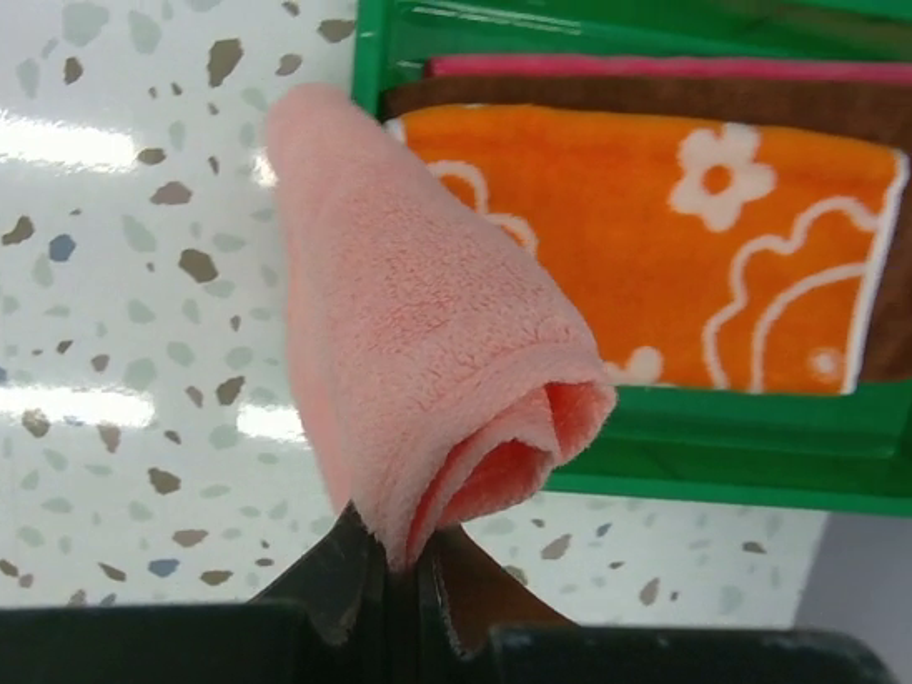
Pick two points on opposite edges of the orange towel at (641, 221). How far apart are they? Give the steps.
Real size ≈ 12.5 cm
Opposite edges: (629, 384), (650, 116)
Size in the image = sqrt((650 - 629)^2 + (384 - 116)^2) = 269 px
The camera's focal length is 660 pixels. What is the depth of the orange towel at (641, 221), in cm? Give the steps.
Distance from the camera = focal length * real size / size in the image = 660 * 12.5 / 269 = 30.7 cm
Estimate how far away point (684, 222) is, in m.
0.312
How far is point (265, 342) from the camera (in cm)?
36.5
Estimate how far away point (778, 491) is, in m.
0.349
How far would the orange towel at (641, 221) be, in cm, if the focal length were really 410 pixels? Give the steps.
Distance from the camera = focal length * real size / size in the image = 410 * 12.5 / 269 = 19.1 cm
